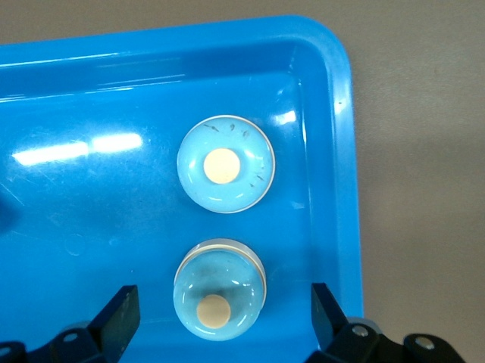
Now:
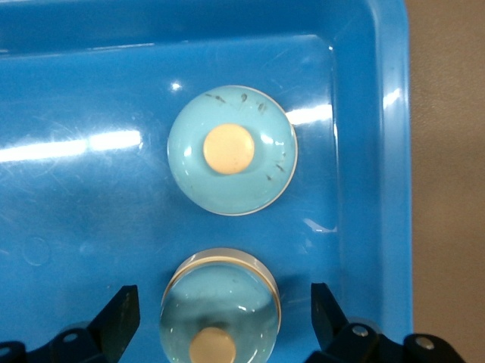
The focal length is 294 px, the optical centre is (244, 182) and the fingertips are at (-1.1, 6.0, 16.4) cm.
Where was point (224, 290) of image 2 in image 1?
[221, 268]
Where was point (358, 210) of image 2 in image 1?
[322, 203]
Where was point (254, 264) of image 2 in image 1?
[244, 249]
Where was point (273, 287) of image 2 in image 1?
[258, 266]
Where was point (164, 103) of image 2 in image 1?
[173, 127]
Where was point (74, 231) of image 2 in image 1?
[105, 228]
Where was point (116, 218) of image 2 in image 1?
[137, 217]
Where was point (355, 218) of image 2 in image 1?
[320, 209]
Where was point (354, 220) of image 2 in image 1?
[319, 210]
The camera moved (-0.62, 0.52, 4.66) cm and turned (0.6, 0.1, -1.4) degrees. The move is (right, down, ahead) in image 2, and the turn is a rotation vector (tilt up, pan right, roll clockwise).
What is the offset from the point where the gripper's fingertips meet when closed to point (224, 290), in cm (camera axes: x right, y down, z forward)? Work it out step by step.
Match in image 1: (221, 268)
Lens distortion: small
Without the rotation = (221, 268) rotated by (-0.6, -0.1, 1.4) degrees = (218, 271)
Disparity in y = 271 - 290 = -19 px
Pixels from centre = 271 - 182 = 89 px
Depth = (focal length × move down - pixels from centre × move ahead) / disparity = (294 × 0.52 - 89 × 4.66) / (-19) = (152.88 - 414.74) / (-19) = -261.86 / (-19) = 13.8 cm
Right of the camera = (x - centre x) × depth / focal length = (224 - 244) × 13.8 / 294 = -0.9 cm
Down from the camera = (y - centre y) × depth / focal length = (290 - 182) × 13.8 / 294 = 5.1 cm
Offset = (right, down, depth) - fingertips = (-0.9, 5.1, 13.8) - (-1.1, 6.0, 16.4) = (0.2, -0.9, -2.6) cm
Between the fingers? maybe
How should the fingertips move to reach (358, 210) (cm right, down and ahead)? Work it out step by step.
Match in image 1: (322, 203)
Lens distortion: small
Without the rotation = (322, 203) rotated by (-0.6, -0.1, 1.4) degrees = (321, 208)
Disparity in x = 321 - 358 = -37 px
Pixels from centre = 321 - 244 = 77 px
Depth = (focal length × move right - pixels from centre × move ahead) / disparity = (294 × (-0.62) - 77 × 4.66) / (-37) = (-182.28 - 358.82) / (-37) = -541.1 / (-37) = 14.6 cm
Right of the camera = (x - centre x) × depth / focal length = (358 - 244) × 14.6 / 294 = 5.7 cm
Down from the camera = (y - centre y) × depth / focal length = (210 - 182) × 14.6 / 294 = 1.4 cm
Offset = (right, down, depth) - fingertips = (5.7, 1.4, 14.6) - (-1.1, 6.0, 16.4) = (6.8, -4.6, -1.8) cm
Between the fingers? no
